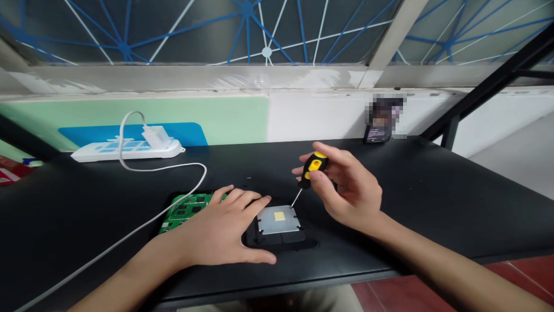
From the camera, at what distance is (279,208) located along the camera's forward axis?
10.19 inches

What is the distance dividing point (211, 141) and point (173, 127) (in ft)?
0.362

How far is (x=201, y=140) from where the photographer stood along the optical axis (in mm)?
423

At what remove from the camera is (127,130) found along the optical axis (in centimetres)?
37.0

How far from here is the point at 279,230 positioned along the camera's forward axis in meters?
0.229

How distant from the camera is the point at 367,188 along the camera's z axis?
157mm

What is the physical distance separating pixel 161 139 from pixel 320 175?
0.371 meters

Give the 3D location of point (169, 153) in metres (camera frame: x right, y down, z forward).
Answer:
(-0.276, -0.009, 0.353)

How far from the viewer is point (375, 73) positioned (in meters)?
0.440

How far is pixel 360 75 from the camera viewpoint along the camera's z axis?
0.437 metres

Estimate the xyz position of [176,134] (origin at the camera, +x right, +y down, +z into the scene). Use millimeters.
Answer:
(-285, -80, 395)

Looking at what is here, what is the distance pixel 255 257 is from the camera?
0.182 m

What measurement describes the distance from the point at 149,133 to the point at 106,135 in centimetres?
18.0

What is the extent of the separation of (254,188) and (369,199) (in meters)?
0.201

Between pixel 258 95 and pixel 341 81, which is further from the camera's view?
pixel 341 81

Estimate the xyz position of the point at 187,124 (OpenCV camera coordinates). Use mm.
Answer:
(-240, -110, 378)

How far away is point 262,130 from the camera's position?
0.435 metres

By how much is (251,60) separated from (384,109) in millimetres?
372

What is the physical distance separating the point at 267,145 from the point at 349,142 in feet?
0.876
